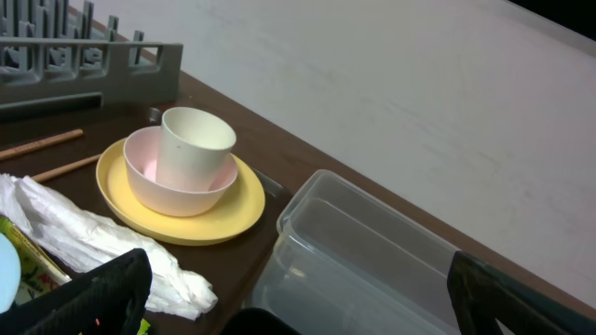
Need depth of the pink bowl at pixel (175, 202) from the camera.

Approximately 11 inches.

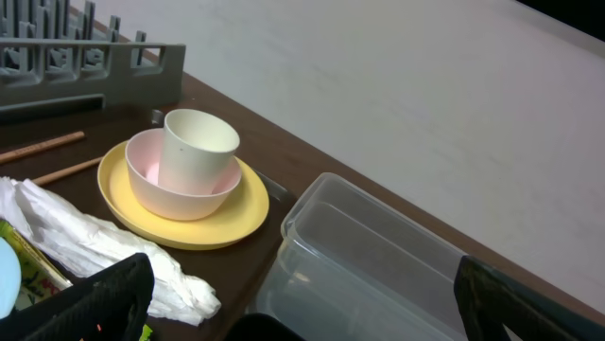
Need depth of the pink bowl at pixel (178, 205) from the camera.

Approximately 11 inches.

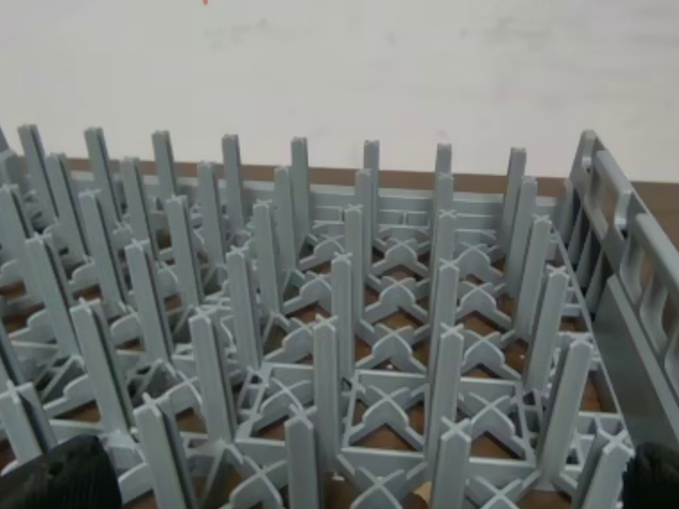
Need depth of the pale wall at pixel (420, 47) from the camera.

Approximately 22 inches.

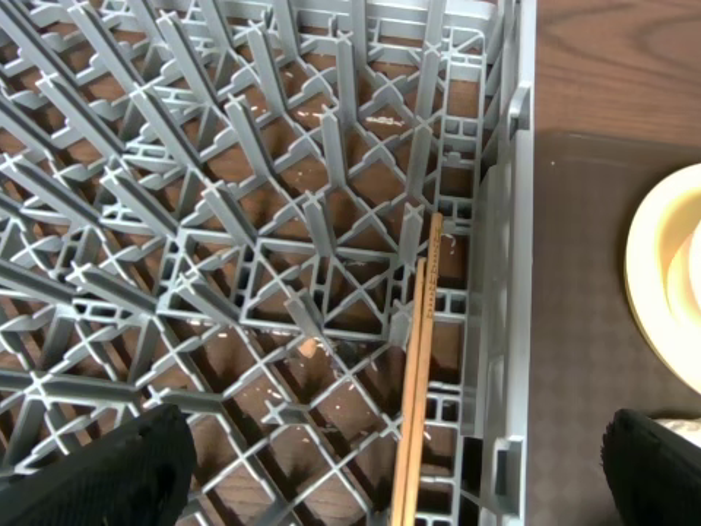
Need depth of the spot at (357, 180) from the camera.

Approximately 14 inches.

